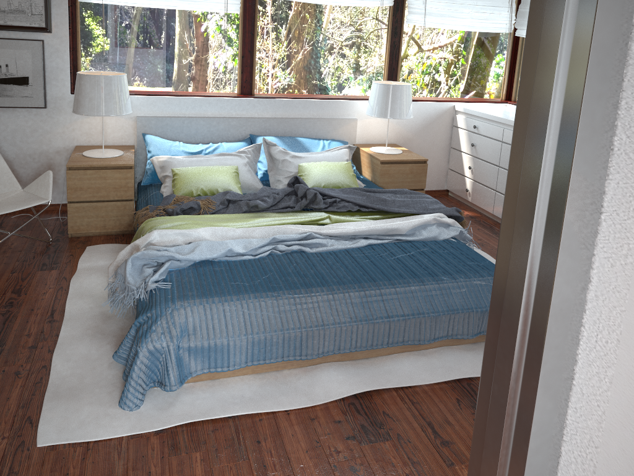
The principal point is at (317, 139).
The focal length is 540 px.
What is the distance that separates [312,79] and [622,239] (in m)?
4.32

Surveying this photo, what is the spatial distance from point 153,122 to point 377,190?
1872 millimetres

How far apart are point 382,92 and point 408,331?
7.52ft

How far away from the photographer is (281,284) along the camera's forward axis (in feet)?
8.37

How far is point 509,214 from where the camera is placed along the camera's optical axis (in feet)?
2.07

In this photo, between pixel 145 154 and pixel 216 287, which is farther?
pixel 145 154

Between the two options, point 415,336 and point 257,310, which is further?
point 415,336

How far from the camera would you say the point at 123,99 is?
380 centimetres

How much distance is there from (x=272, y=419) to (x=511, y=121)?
311cm

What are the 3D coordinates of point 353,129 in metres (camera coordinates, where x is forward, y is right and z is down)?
(4.83, 0.33, -0.09)

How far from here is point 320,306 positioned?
245 cm

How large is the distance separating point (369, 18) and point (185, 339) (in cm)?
341

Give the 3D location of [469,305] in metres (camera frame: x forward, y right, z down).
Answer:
(2.63, 0.74, 0.80)

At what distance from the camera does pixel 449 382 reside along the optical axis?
2384 millimetres

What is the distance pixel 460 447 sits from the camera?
2001 millimetres

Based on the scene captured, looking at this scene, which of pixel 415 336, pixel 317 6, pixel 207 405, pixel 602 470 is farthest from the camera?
pixel 317 6

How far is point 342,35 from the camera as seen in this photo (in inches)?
189

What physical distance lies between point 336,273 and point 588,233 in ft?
7.28

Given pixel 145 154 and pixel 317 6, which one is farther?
pixel 317 6

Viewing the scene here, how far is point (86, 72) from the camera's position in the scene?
391 centimetres

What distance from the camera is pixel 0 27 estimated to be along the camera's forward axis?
3.82 m

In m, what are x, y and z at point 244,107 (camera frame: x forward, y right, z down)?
(4.52, -0.61, -0.27)

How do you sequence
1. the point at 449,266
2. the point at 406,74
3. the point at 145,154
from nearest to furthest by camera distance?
the point at 449,266 < the point at 145,154 < the point at 406,74
